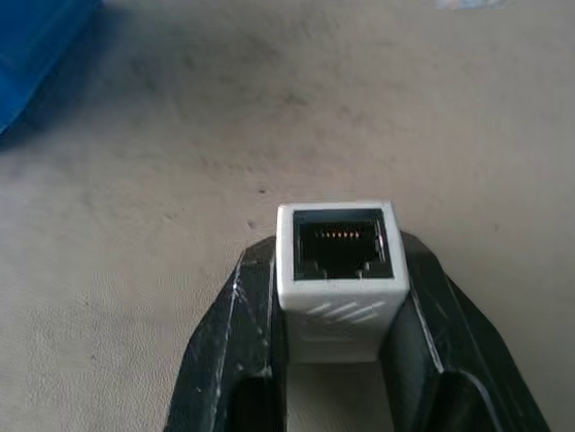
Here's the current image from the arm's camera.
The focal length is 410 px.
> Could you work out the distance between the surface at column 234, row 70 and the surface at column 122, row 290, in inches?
About 3.5 inches.
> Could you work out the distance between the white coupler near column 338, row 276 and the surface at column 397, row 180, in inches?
About 2.4 inches.
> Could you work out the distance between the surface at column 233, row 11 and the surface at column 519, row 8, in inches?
About 5.1 inches.
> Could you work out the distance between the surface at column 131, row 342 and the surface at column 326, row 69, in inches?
About 4.5 inches.
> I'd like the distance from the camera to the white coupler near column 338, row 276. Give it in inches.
About 2.7 inches.
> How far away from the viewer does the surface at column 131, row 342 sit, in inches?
About 3.5 inches.
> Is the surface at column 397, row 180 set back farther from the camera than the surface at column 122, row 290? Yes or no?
Yes.
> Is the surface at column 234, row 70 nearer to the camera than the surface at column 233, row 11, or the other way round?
The surface at column 234, row 70.
